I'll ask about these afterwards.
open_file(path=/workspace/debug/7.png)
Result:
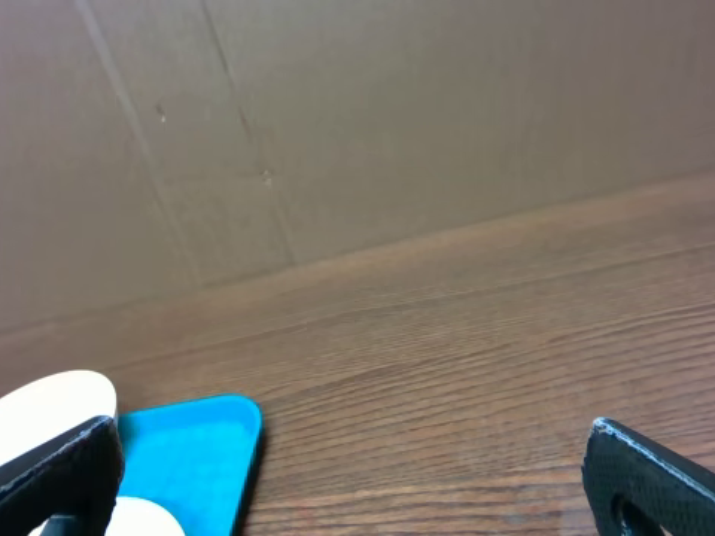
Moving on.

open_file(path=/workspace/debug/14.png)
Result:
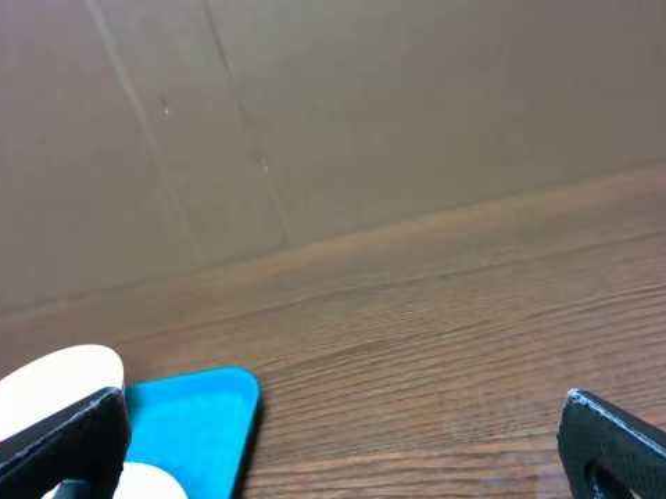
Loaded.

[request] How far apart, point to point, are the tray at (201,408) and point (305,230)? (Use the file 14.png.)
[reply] 30.9 cm
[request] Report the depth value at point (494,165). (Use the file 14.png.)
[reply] I'd say 57.4 cm.
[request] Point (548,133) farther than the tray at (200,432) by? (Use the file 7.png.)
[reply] I'd say 16.1 cm.
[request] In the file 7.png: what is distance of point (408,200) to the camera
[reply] Around 60.3 cm.
